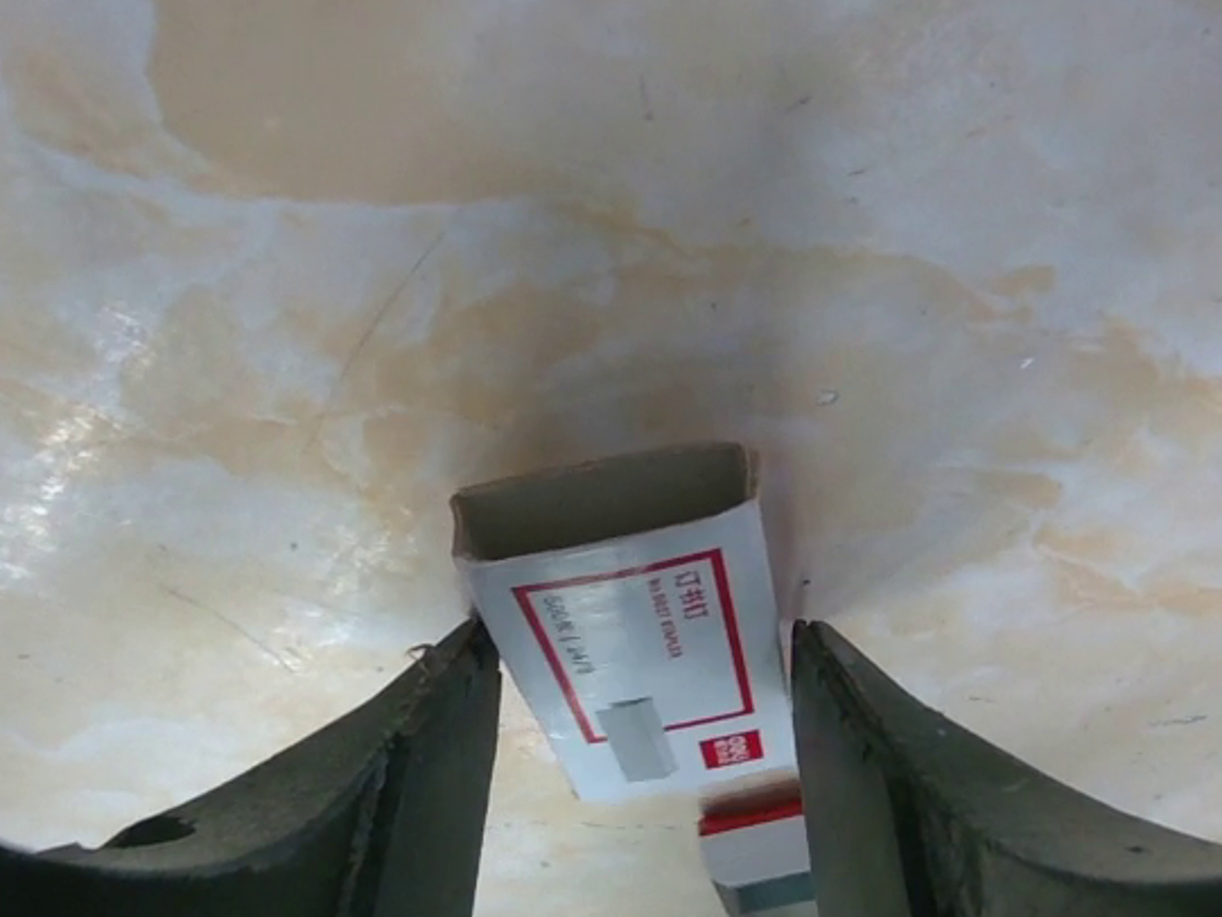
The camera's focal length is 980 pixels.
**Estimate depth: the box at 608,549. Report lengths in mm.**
About 119 millimeters from the camera.

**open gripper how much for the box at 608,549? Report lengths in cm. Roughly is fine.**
About 4 centimeters, judging by the image.

